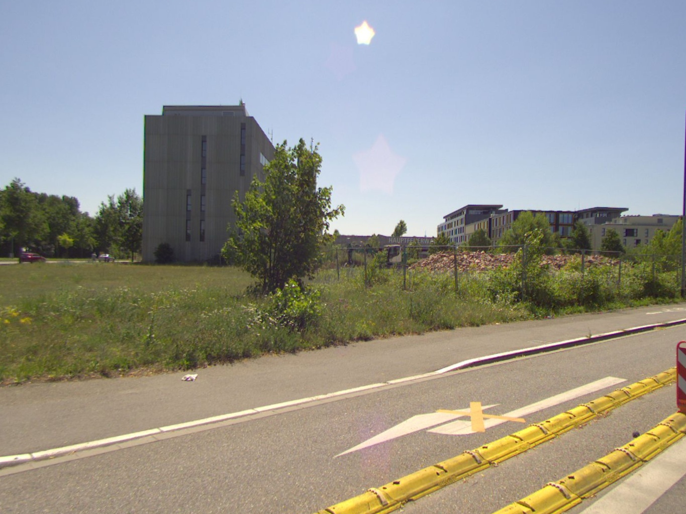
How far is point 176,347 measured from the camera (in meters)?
7.17

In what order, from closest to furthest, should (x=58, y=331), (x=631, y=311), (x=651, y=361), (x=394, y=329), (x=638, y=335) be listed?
1. (x=58, y=331)
2. (x=651, y=361)
3. (x=394, y=329)
4. (x=638, y=335)
5. (x=631, y=311)

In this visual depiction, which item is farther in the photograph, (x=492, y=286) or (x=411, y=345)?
(x=492, y=286)

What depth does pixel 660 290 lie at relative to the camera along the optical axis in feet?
68.7

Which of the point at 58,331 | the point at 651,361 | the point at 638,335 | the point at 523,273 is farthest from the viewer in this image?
the point at 523,273

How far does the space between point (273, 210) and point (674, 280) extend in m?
18.9

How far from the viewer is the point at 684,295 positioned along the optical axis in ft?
73.2

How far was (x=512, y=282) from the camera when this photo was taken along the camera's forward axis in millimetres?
15120

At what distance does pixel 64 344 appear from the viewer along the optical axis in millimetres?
6791

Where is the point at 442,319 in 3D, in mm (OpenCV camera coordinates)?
(2193, 1338, 11036)

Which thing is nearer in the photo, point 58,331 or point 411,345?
point 58,331

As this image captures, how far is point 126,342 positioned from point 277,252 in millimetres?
9718

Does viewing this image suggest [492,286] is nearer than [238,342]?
No

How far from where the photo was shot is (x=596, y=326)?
471 inches

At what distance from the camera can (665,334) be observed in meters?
11.4

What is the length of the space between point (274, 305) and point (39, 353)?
12.4 ft

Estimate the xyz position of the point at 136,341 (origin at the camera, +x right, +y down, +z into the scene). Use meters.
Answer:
(-3.11, 1.23, 7.49)

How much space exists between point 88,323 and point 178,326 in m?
2.52

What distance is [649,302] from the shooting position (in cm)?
1884

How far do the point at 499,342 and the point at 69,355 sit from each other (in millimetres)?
7067

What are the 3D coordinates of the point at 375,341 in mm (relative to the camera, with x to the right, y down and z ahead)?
(585, 1475, 9101)

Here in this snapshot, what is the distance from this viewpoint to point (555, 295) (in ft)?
50.4

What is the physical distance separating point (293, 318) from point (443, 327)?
3637 mm
